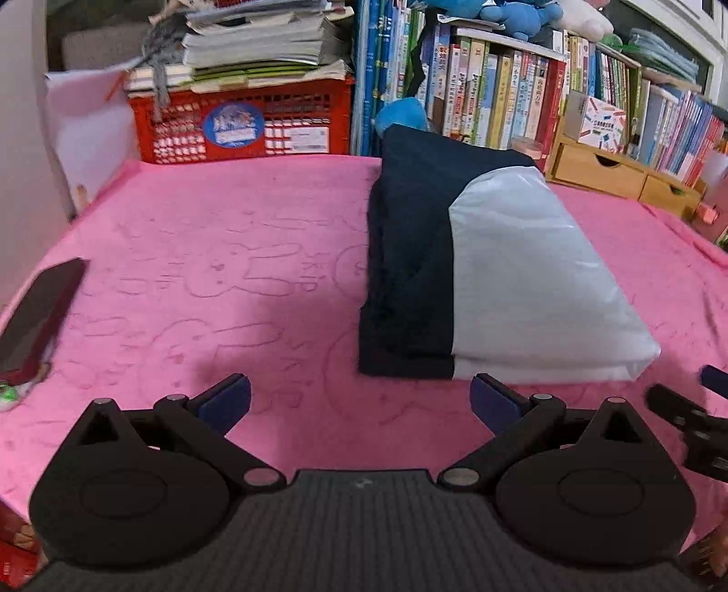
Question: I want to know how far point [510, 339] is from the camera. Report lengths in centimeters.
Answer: 20.1

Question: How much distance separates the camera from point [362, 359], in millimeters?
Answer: 205

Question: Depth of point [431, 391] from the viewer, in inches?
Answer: 7.7

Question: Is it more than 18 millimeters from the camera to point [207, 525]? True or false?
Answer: True

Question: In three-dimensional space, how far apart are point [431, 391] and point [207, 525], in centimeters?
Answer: 17.0

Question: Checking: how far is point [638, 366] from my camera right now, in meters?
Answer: 0.193

